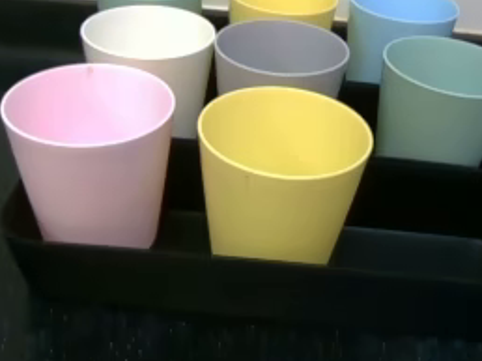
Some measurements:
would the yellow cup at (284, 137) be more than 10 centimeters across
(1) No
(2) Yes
(1) No
